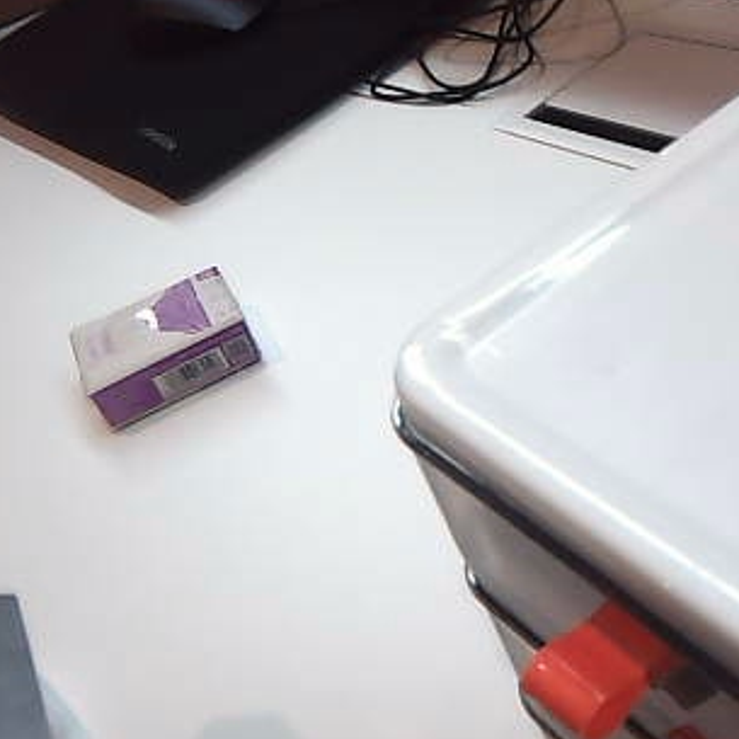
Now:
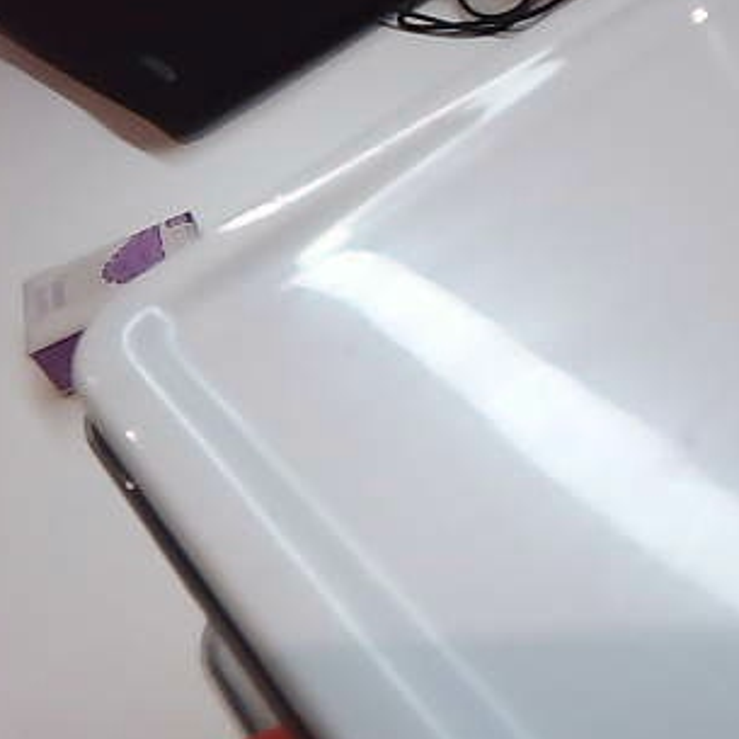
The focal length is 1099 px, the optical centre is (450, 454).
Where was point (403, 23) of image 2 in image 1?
[375, 93]
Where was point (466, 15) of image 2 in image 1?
[434, 86]
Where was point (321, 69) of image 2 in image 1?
[305, 135]
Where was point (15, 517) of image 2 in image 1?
[90, 536]
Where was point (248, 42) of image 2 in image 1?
[238, 113]
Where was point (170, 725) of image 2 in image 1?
[270, 693]
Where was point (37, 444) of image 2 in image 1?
[98, 474]
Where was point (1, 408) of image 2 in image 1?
[55, 445]
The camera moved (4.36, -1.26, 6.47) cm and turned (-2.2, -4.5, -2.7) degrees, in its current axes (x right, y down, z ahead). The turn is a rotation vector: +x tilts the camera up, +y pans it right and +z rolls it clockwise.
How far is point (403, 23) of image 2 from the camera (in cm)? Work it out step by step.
Match in image 1: (375, 93)
Lens distortion: small
Without the rotation = (375, 93) rotated by (2.2, 4.5, 2.7) degrees = (479, 45)
Shift in x = 479 − 403 = 76 px
Pixels from centre = 479 − 450 = 29 px
Depth = (focal length × move right − pixels from centre × move ahead) / shift = (1099 × 4.36 − 29 × 6.47) / 76 = (4791.64 − 187.63) / 76 = 4604.01 / 76 = 60.6 cm
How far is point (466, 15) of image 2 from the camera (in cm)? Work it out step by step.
Match in image 1: (434, 86)
Lens distortion: small
Without the rotation = (434, 86) rotated by (2.2, 4.5, 2.7) degrees = (539, 39)
Shift in x = 539 − 466 = 73 px
Pixels from centre = 539 − 450 = 89 px
Depth = (focal length × move right − pixels from centre × move ahead) / shift = (1099 × 4.36 − 89 × 6.47) / 73 = (4791.64 − 575.83) / 73 = 4215.81 / 73 = 57.8 cm
